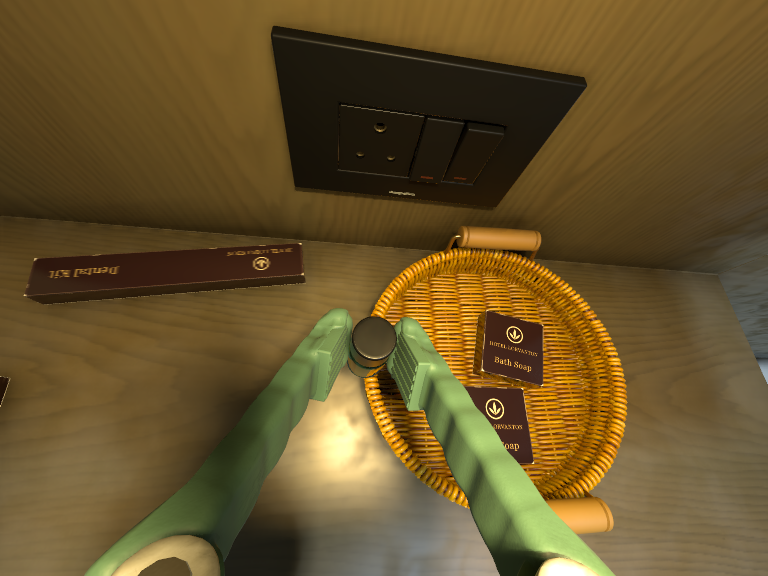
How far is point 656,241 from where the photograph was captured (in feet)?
0.99

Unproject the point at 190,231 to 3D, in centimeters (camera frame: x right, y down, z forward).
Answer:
(-17.6, -5.1, 28.9)

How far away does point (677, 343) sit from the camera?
0.32m

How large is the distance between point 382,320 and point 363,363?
23 mm

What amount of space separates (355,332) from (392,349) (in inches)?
0.74

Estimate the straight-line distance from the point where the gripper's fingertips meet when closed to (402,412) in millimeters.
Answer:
102

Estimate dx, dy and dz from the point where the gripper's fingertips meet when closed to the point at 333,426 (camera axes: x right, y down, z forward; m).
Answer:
(-0.031, 0.077, 0.069)

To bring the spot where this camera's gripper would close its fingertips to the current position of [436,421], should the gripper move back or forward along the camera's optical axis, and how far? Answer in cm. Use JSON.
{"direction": "back", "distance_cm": 5.0}

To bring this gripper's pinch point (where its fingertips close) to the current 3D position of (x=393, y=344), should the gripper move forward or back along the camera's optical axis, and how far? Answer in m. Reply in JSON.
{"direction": "back", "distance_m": 0.027}

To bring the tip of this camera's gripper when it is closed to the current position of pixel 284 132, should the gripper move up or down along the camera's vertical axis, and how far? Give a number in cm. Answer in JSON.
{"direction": "up", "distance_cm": 12.2}

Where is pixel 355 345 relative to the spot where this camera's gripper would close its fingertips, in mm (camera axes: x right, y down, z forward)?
(-5, -3, -30)

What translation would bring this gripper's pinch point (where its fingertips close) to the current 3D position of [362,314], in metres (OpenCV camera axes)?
(-0.011, -0.005, 0.108)

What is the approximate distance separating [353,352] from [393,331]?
0.02 metres

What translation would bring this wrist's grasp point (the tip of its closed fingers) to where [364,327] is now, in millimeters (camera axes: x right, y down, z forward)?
(-1, -10, -26)

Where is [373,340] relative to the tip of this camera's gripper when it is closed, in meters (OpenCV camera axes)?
(0.003, -0.004, -0.027)

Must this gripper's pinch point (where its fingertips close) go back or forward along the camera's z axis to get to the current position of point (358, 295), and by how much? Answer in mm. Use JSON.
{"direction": "forward", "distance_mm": 115}

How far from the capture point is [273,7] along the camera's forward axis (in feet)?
0.44

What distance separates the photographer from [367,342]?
0.479 feet

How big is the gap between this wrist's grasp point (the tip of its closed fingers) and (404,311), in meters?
0.11

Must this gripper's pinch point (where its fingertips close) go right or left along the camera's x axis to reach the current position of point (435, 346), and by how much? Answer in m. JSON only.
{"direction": "right", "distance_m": 0.052}
